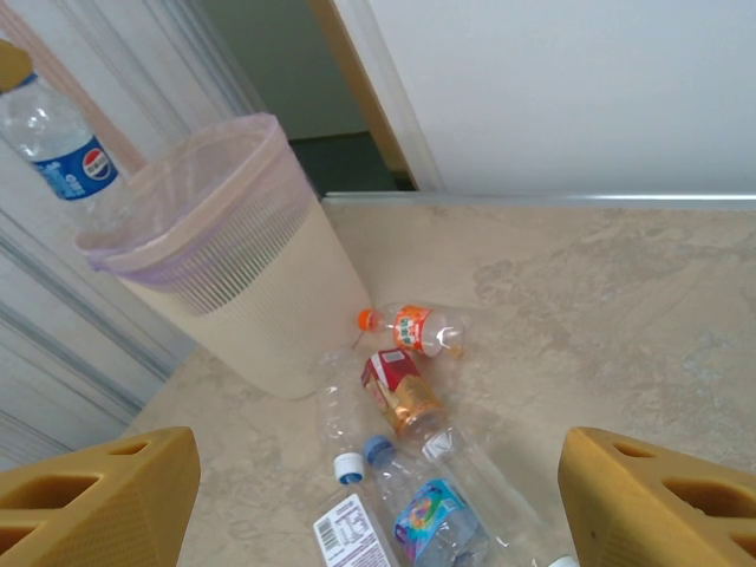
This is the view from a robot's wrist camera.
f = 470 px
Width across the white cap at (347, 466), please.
roughly 1.2 in
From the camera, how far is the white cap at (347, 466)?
roughly 18.9 in
